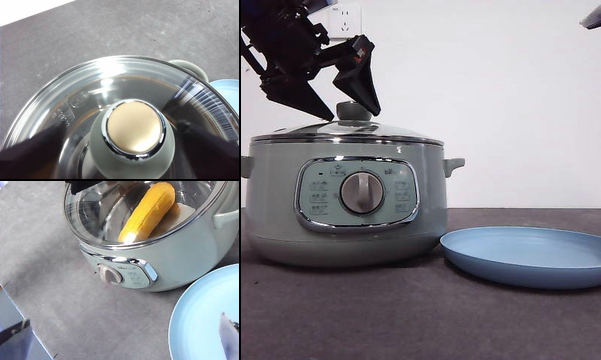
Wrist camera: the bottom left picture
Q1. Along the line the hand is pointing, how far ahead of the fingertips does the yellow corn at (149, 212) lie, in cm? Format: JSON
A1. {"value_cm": 30.0}

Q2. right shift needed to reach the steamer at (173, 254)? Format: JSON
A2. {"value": true}

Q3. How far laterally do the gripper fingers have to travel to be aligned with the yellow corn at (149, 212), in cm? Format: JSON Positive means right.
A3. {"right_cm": 3.2}

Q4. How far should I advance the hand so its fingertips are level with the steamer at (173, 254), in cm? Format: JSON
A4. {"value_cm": 20.3}

